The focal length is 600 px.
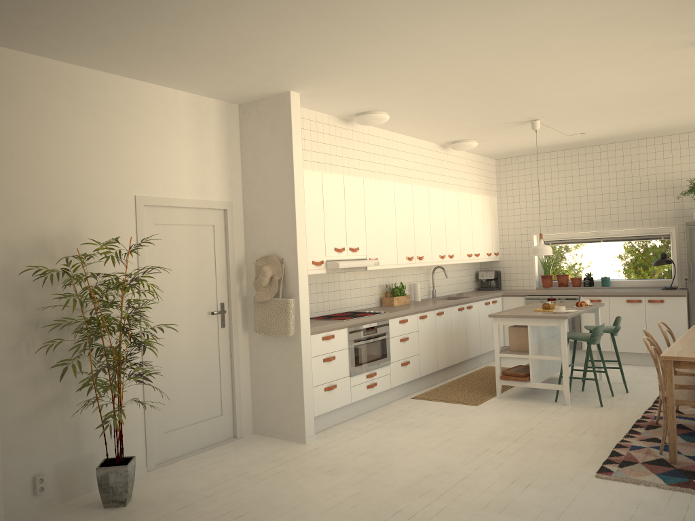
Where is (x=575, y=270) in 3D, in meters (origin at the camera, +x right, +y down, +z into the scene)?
(3.22, 0.20, 8.52)

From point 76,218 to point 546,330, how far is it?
15.3ft

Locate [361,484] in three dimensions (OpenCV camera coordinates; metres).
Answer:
(0.09, 1.52, 4.00)

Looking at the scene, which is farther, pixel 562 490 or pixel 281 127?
pixel 281 127

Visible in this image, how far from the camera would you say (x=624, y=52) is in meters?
4.35

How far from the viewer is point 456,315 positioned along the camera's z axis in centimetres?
734

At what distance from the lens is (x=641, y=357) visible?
7.51m

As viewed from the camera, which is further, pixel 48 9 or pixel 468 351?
pixel 468 351

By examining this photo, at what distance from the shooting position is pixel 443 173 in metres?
7.72

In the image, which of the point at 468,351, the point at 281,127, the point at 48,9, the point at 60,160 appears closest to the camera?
the point at 48,9

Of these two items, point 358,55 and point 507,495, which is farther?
point 358,55

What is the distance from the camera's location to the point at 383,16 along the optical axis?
3502mm

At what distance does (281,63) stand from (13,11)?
1675 mm

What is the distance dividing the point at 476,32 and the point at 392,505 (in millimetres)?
2983

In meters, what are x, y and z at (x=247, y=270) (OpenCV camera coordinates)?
(-0.88, 0.13, 5.28)

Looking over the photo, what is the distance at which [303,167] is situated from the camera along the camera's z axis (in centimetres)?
548

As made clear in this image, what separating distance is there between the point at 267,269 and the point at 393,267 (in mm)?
2026

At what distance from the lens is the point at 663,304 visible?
7.31 meters

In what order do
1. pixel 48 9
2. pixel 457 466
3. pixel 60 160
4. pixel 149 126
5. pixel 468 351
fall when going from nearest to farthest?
pixel 48 9, pixel 60 160, pixel 457 466, pixel 149 126, pixel 468 351

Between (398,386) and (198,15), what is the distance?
422 cm

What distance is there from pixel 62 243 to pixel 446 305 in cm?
441

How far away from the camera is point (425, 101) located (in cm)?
548

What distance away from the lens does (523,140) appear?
760 centimetres
